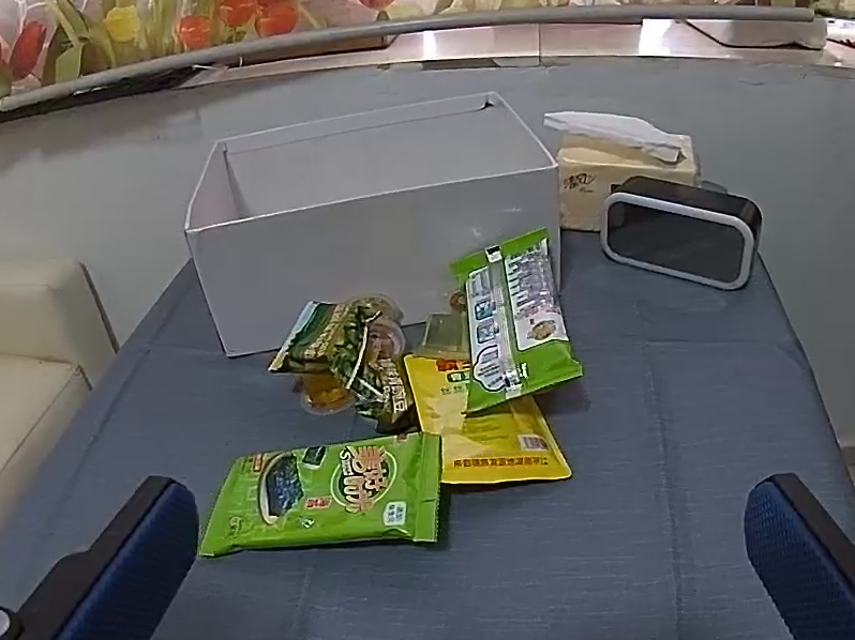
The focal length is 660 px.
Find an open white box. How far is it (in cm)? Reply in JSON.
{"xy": [371, 217], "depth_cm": 47.7}
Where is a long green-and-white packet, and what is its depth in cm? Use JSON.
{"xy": [514, 329], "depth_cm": 43.3}
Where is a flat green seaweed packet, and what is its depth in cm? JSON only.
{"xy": [323, 493], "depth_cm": 37.1}
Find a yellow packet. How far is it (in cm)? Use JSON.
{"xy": [494, 436], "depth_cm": 40.6}
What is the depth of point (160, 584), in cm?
9.0
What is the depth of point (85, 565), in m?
0.078
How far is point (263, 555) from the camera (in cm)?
35.7
